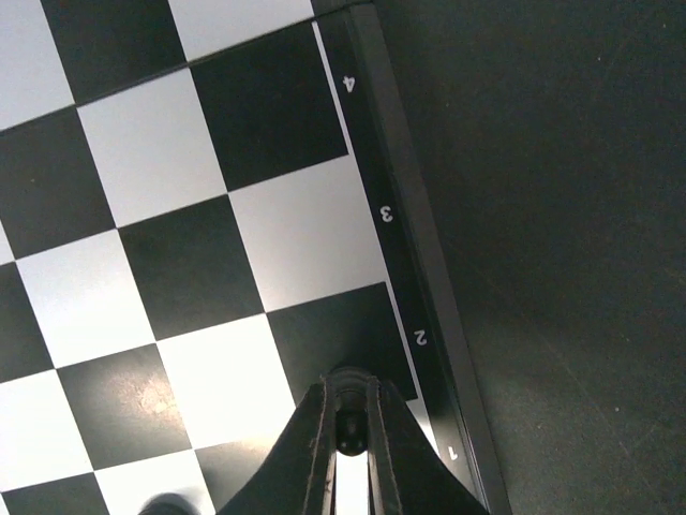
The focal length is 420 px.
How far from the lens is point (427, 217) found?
0.103 m

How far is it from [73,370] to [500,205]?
125 millimetres

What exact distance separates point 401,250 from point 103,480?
0.106m

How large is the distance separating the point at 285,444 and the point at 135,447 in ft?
0.246

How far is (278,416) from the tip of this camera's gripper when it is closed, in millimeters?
25

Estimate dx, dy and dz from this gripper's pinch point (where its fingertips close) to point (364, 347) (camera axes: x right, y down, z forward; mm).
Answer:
(4, -11, 9)

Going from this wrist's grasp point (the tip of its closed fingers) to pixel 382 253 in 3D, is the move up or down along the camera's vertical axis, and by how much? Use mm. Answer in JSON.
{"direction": "up", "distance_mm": 34}

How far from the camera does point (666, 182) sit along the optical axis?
0.350 ft

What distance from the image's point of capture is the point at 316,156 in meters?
0.101

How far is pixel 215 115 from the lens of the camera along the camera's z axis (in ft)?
0.334

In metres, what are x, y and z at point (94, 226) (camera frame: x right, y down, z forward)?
(-0.064, -0.008, 0.109)

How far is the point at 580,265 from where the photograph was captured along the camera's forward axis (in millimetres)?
112

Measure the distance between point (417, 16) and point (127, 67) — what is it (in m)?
0.074

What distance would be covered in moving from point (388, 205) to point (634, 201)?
0.215 feet

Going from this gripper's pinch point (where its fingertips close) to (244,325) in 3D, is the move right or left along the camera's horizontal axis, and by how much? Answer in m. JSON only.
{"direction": "left", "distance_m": 0.027}

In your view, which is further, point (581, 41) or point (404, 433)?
point (581, 41)

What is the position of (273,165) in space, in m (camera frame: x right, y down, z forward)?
(-0.016, -0.023, 0.102)

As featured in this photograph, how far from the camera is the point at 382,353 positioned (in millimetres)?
105

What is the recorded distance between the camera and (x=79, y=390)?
0.115 metres

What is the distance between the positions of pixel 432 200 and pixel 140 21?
8.5cm

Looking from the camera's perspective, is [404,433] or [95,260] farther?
[95,260]

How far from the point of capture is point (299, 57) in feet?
0.322

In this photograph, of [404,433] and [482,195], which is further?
[482,195]

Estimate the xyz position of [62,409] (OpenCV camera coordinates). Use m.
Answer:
(-0.078, 0.042, 0.117)

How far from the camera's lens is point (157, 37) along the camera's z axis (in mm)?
101
